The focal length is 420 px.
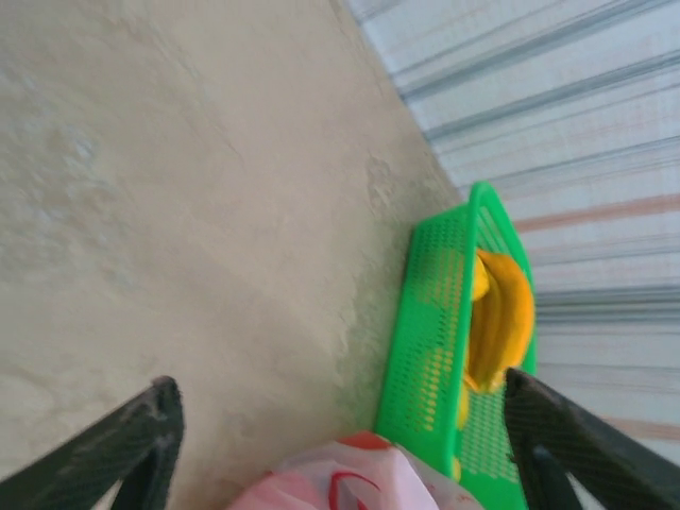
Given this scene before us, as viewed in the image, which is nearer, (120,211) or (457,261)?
(120,211)

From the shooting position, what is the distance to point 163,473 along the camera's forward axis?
0.084m

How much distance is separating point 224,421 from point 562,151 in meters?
0.606

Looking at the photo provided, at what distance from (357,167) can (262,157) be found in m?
0.144

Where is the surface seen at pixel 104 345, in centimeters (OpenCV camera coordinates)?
(-12.8, 5.2, 22.8)

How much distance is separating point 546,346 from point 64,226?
98.4 cm

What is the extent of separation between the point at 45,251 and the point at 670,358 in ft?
3.347

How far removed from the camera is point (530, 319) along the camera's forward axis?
53.9cm

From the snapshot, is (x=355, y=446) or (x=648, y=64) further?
(x=648, y=64)

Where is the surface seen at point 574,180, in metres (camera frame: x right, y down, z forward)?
(0.387, -0.117, 0.666)

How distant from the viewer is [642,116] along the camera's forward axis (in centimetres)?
54.8

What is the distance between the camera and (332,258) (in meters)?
0.402

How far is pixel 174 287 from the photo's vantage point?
266 millimetres

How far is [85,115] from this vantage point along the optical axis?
9.22 inches

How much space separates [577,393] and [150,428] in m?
0.982

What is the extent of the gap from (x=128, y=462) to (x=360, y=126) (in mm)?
446

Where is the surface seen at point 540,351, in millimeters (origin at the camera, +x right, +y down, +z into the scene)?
(469, 226, 943)

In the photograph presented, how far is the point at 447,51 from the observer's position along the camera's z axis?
21.21 inches

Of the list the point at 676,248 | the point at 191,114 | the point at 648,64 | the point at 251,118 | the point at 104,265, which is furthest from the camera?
the point at 676,248

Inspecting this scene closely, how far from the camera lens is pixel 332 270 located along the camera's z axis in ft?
1.313

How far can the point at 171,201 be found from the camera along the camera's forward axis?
27.2cm

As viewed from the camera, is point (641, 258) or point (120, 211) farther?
point (641, 258)

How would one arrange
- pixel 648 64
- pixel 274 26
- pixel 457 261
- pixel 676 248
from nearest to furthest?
pixel 274 26
pixel 457 261
pixel 648 64
pixel 676 248
